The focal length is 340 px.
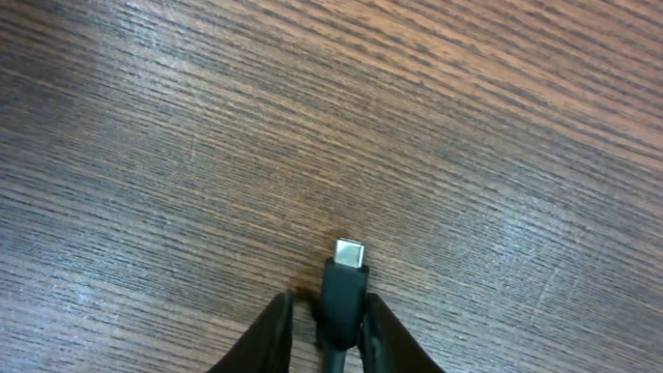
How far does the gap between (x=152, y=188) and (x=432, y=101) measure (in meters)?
0.079

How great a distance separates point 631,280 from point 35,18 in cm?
18.2

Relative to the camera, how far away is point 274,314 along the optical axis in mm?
77

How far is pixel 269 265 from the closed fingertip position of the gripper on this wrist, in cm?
2.0

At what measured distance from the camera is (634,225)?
0.331 feet

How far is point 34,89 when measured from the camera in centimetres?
8.5

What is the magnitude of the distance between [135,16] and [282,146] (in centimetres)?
4.9

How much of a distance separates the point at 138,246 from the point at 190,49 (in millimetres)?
55

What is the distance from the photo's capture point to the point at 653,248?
10.2 cm

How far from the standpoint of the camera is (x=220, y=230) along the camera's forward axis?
0.093m

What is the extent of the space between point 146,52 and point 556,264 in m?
0.131

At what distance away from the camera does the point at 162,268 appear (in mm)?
94

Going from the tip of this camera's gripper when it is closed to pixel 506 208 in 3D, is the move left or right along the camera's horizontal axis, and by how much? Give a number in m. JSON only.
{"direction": "right", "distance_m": 0.052}

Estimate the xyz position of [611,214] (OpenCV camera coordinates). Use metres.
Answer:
(0.085, 0.009, 0.100)

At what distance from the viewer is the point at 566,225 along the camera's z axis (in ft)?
0.326

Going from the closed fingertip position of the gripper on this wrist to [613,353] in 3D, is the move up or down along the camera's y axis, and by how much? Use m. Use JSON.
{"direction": "down", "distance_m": 0.020}

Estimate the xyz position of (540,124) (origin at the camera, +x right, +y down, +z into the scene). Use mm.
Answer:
(60, -17, 94)

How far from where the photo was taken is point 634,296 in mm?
105

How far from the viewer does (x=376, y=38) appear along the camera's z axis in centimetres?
8.8

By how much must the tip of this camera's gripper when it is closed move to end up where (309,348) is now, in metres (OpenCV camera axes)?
(-0.006, 0.014, 0.006)

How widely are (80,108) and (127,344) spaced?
0.222 ft

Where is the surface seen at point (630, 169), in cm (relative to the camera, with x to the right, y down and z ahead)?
(8.9, -0.5, 9.8)
